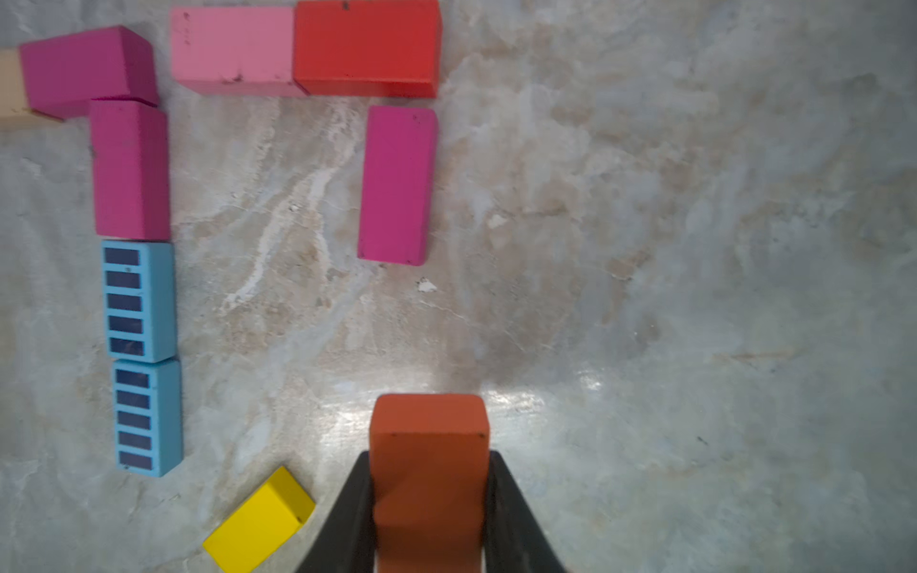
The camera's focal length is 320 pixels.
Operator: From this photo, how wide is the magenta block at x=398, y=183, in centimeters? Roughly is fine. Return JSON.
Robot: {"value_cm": 3}
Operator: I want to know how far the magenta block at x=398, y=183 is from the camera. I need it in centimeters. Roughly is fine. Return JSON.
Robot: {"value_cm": 14}
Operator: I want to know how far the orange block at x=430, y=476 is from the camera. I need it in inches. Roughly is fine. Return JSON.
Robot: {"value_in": 3}
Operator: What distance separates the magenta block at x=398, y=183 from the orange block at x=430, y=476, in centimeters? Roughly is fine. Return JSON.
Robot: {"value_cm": 11}
